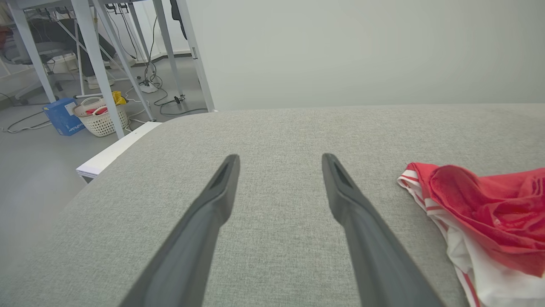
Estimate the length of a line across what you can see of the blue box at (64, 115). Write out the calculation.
Real size ≈ 22.3 cm
Edges: (57, 100), (73, 133)
Size in the image = √((73 − 57)² + (133 − 100)²) = 37 px
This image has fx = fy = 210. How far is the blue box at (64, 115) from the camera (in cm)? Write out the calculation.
Distance from the camera = focal length × real size / size in the image = 210 × 22.3 / 37 = 126.6 cm
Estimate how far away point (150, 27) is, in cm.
229.3
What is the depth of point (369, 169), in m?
0.256
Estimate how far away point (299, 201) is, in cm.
23.2
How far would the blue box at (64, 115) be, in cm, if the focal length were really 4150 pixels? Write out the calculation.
Distance from the camera = focal length × real size / size in the image = 4150 × 22.3 / 37 = 2501.2 cm
